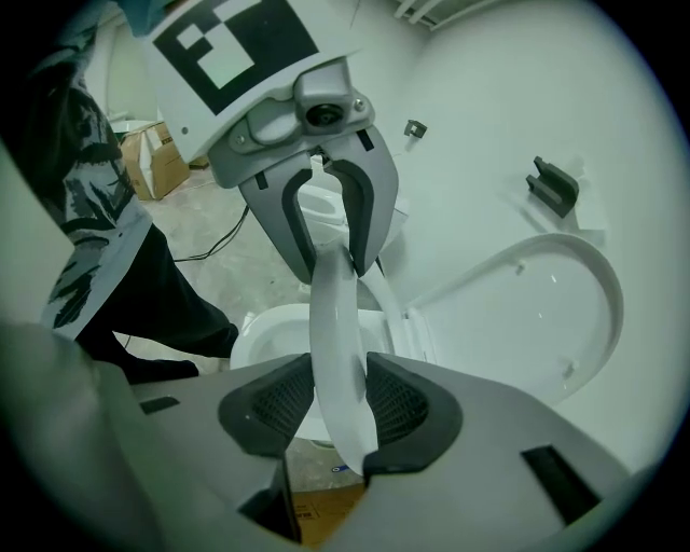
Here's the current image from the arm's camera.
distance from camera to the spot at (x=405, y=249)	39.2 in
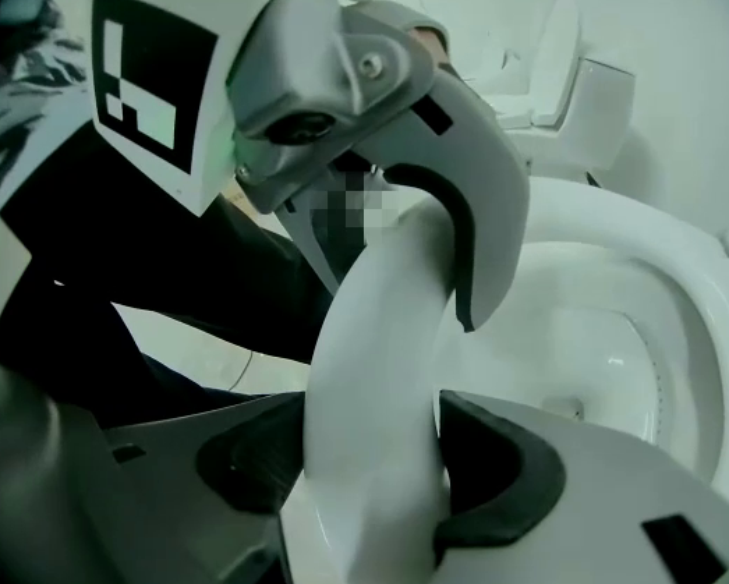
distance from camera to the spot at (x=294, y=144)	3.0 in
